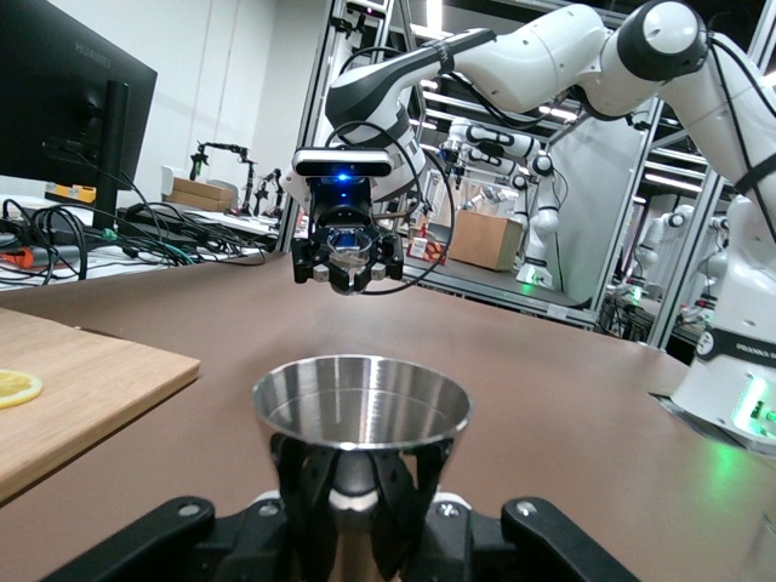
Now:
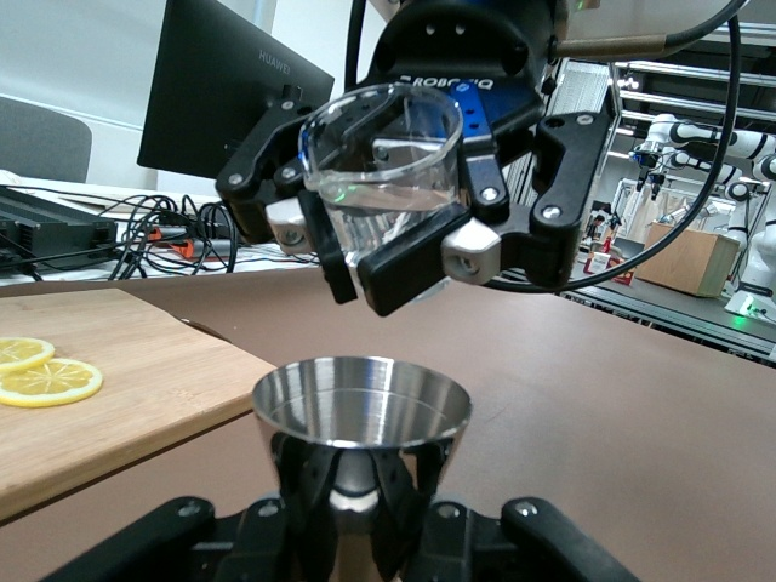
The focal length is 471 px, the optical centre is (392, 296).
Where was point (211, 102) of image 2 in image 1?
[25, 96]
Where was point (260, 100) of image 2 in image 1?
[80, 95]
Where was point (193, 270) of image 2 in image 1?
[43, 280]
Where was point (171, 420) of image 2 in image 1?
[122, 404]
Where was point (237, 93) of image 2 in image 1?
[54, 87]
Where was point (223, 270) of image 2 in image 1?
[75, 278]
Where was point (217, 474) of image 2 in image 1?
[174, 438]
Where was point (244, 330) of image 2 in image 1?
[133, 331]
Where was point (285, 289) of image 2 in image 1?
[151, 291]
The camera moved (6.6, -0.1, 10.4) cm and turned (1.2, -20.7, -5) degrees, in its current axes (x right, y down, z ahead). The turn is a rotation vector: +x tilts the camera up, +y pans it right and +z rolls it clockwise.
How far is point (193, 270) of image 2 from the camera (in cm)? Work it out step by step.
In image 1: (43, 280)
Lens distortion: small
Without the rotation = (43, 280) rotated by (-1.2, 20.7, 5) degrees = (260, 273)
Disparity in x = 260 - 193 = 67 px
Pixels from centre = 260 - 392 = -132 px
Depth = (focal length · move right - pixels from centre · move ahead) / disparity = (471 · 6.6 - (-132) · 10.4) / 67 = (3108.6 - (-1372.8)) / 67 = 4481.4 / 67 = 66.9 cm
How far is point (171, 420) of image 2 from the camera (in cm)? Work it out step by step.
In image 1: (122, 404)
Lens distortion: small
Without the rotation = (122, 404) rotated by (-1.2, 20.7, 5) degrees = (308, 386)
Disparity in x = 308 - 171 = 137 px
Pixels from centre = 308 - 392 = -84 px
Depth = (focal length · move right - pixels from centre · move ahead) / disparity = (471 · 6.6 - (-84) · 10.4) / 137 = (3108.6 - (-873.6)) / 137 = 3982.2 / 137 = 29.1 cm
